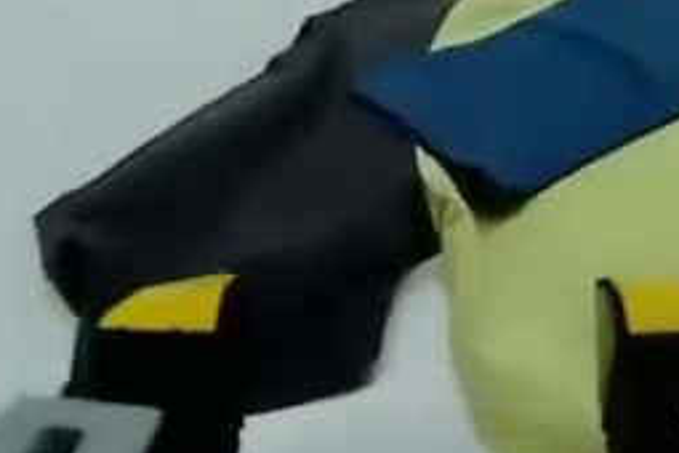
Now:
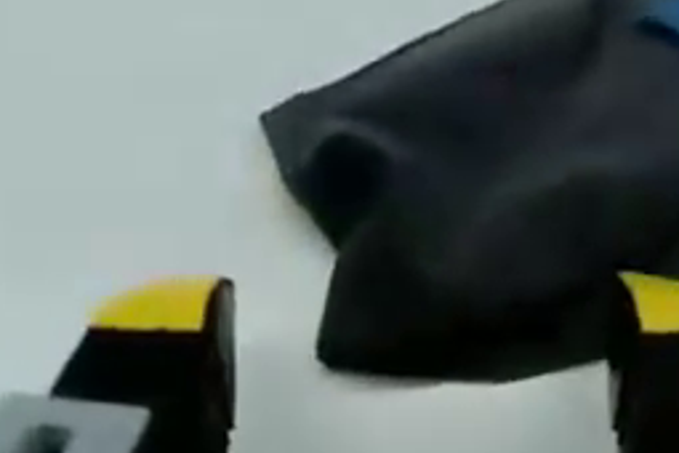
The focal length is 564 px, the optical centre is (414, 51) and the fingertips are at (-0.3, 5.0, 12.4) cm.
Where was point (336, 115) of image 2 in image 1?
[69, 219]
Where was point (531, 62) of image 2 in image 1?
[238, 152]
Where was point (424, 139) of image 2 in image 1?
[135, 234]
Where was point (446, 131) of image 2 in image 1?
[156, 228]
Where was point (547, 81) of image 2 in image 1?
[251, 168]
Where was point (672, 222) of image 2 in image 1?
[331, 297]
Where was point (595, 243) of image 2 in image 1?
[268, 322]
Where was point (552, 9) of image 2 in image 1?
[267, 95]
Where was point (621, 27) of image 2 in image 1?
[335, 101]
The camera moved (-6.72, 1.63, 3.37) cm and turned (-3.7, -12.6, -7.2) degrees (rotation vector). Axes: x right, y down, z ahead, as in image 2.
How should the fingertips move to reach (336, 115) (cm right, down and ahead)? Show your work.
In image 1: (69, 219)
Lens distortion: too large to triangulate
Depth ≈ 16.7 cm
Right of the camera = (x − centre x) × depth ÷ focal length = (336 − 414) × 16.7 ÷ 564 = -2.3 cm
Down from the camera = (y − centre y) × depth ÷ focal length = (115 − 51) × 16.7 ÷ 564 = 1.9 cm
Offset = (right, down, depth) − fingertips = (-2.3, 1.9, 16.7) − (-0.3, 5.0, 12.4) = (-2.0, -3.1, 4.3) cm
Between the fingers? no
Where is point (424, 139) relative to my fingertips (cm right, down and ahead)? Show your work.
In image 1: (135, 234)
Lens distortion: too large to triangulate
Depth ≈ 16.3 cm
Right of the camera = (x − centre x) × depth ÷ focal length = (424 − 414) × 16.3 ÷ 564 = 0.3 cm
Down from the camera = (y − centre y) × depth ÷ focal length = (139 − 51) × 16.3 ÷ 564 = 2.5 cm
Offset = (right, down, depth) − fingertips = (0.3, 2.5, 16.3) − (-0.3, 5.0, 12.4) = (0.6, -2.5, 3.9) cm
Between the fingers? no
